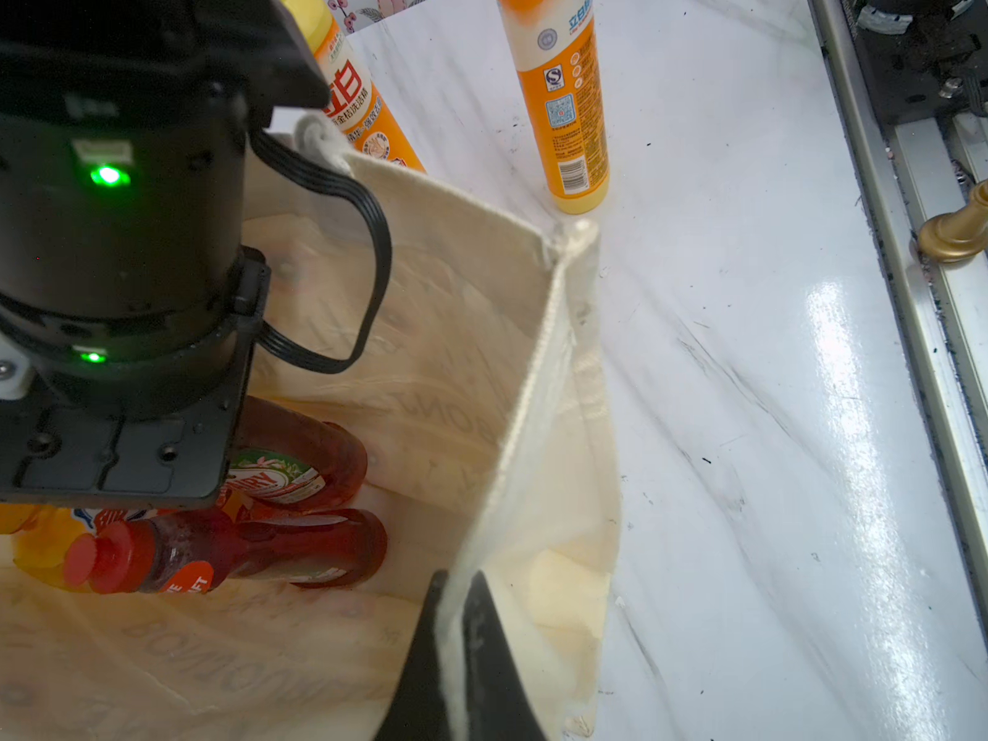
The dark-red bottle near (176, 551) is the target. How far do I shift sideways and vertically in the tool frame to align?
142 millimeters to the left and 85 millimeters down

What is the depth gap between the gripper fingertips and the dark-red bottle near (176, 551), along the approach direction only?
82 millimeters

